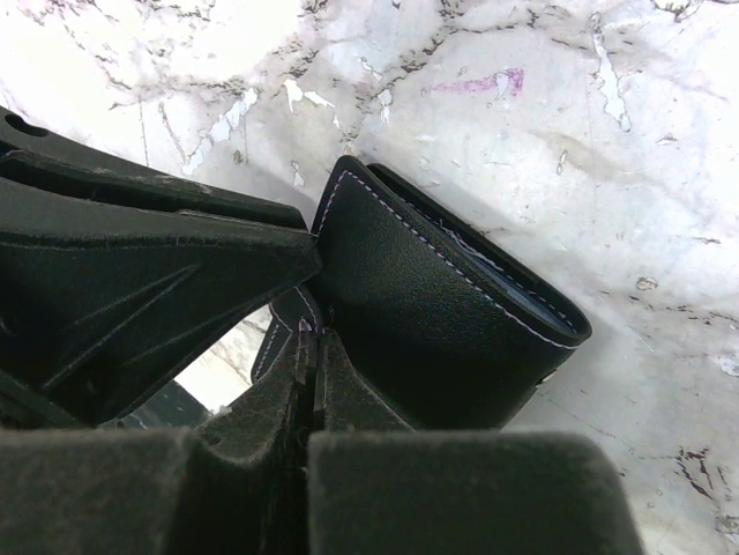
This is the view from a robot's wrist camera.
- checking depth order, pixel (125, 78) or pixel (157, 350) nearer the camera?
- pixel (157, 350)
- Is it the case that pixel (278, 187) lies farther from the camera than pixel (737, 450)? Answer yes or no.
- yes
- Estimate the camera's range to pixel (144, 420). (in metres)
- 0.321 m
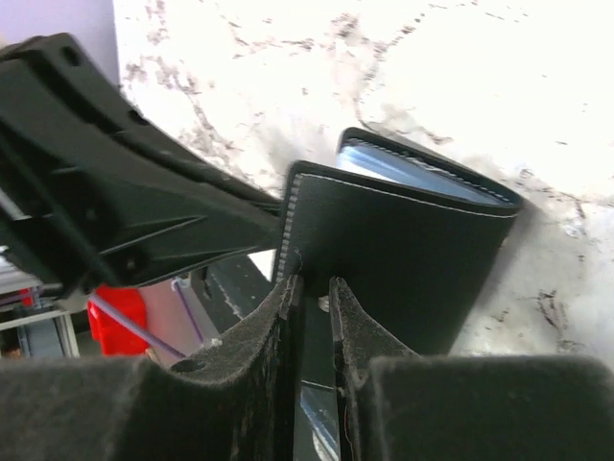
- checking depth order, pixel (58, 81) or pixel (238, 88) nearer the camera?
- pixel (58, 81)
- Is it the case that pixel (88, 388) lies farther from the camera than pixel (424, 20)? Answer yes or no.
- no
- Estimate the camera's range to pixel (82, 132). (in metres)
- 0.161 m
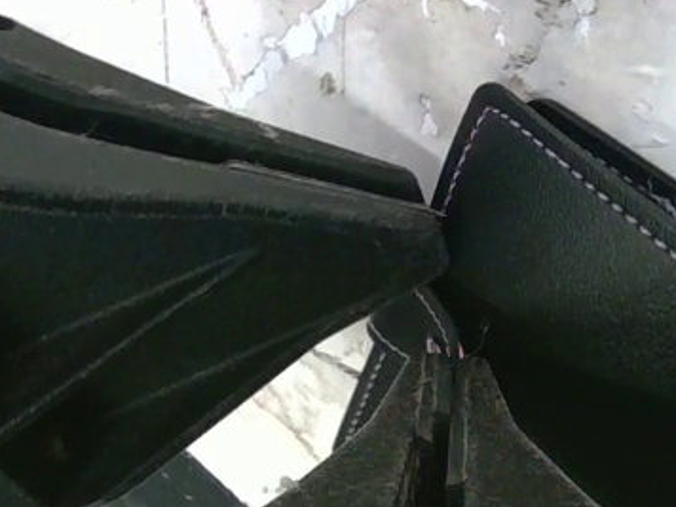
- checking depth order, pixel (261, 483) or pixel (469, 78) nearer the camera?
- pixel (469, 78)
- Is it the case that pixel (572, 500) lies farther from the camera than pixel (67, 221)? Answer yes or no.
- no
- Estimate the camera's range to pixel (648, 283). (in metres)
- 0.123 m
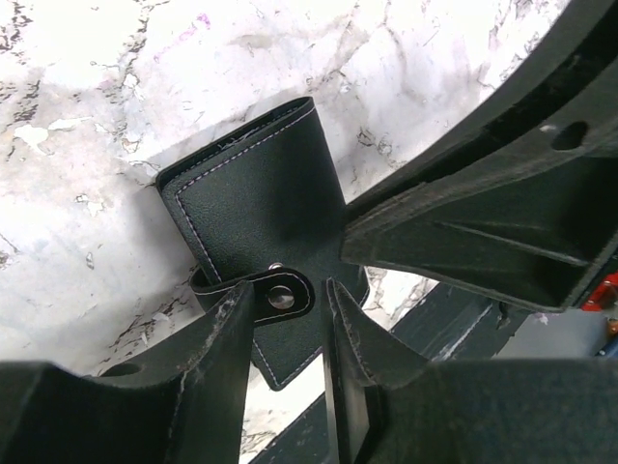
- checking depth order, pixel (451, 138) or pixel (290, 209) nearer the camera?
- pixel (451, 138)
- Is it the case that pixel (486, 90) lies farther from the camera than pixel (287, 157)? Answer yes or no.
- yes
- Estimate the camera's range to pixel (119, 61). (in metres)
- 0.136 m
